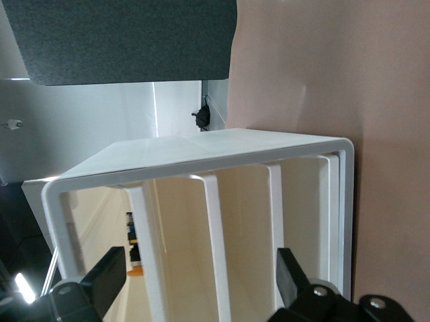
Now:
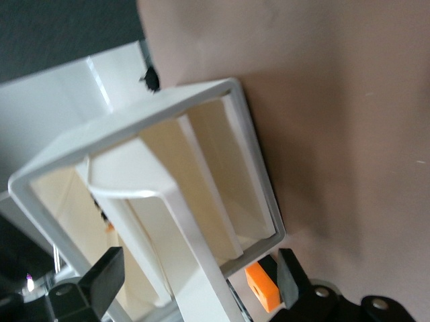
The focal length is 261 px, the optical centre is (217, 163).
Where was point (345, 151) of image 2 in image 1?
out of view
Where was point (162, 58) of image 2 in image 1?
[240, 98]
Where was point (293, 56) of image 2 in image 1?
out of view
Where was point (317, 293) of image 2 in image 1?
on the gripper
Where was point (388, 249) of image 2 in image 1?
out of view
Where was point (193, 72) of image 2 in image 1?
[278, 120]
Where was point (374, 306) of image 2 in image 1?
on the gripper
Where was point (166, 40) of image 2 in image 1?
[253, 80]
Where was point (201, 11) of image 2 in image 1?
[321, 56]
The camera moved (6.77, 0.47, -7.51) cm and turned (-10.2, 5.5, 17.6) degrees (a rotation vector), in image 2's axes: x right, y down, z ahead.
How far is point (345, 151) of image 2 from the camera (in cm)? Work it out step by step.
Same point in image 1: out of view, so can't triangulate
Estimated depth ≈ 23.9 cm
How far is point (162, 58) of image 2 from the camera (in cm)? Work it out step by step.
Same point in image 1: (240, 98)
Lens distortion: small
Corrected for the turn = (240, 98) rotated by (10.2, -5.5, -17.6) degrees = (186, 46)
Shift in x = 186 - 162 = 24 px
Pixels from centre = 186 - 217 = -31 px
Depth = (focal length × move right - pixels from centre × move ahead) / shift = (261 × 6.77 - (-31) × (-7.51)) / 24 = (1766.97 - 232.81) / 24 = 1534.16 / 24 = 63.9 cm
